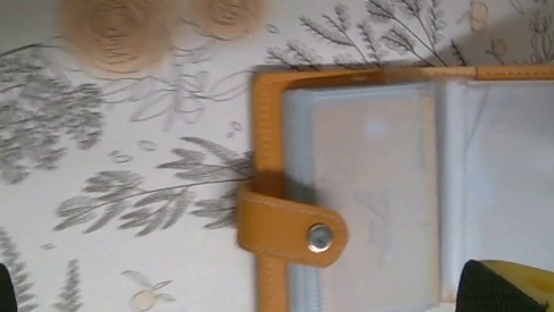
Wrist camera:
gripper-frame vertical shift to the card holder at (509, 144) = down 4.0 cm
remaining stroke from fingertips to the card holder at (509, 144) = 11.7 cm
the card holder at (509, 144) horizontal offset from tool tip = right 11.8 cm
